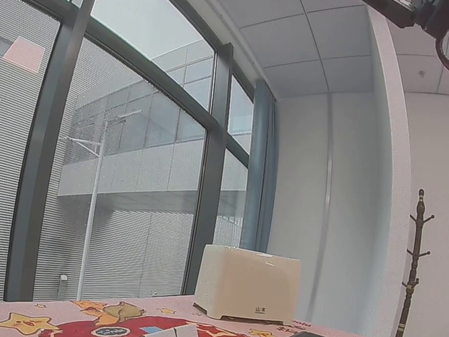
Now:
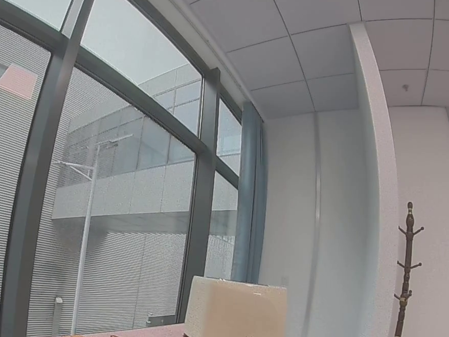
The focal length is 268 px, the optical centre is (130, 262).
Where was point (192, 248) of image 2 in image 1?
[199, 228]
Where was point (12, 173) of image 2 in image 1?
[19, 143]
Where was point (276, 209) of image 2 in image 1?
[286, 189]
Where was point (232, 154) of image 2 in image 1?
[243, 134]
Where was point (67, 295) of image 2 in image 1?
[72, 272]
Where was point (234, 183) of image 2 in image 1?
[244, 162]
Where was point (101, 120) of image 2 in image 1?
[109, 96]
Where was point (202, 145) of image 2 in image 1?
[214, 122]
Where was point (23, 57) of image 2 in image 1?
[30, 29]
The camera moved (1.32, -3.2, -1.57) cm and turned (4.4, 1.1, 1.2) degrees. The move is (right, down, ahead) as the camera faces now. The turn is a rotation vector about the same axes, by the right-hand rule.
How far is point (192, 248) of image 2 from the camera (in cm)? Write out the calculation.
Match in image 1: (199, 228)
Lens distortion: small
Corrected for the turn = (199, 228) rotated by (-4.4, -1.1, -1.2) degrees = (193, 247)
Disparity in x = 193 - 192 = 1 px, too small to triangulate
Depth: about 217.3 cm
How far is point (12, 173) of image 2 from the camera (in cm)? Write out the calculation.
Match in image 1: (19, 143)
Lens distortion: too large to triangulate
Depth: about 112.4 cm
